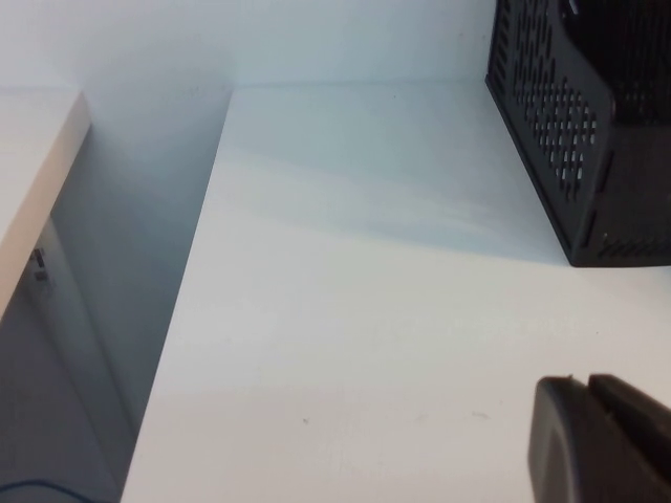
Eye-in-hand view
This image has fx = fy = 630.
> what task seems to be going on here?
no clear task is visible, the gripper is just over a mostly empty table.
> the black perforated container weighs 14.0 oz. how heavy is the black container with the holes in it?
14.0 oz
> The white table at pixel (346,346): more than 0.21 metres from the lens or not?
yes
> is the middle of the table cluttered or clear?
clear
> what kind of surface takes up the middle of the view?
a plain white tabletop
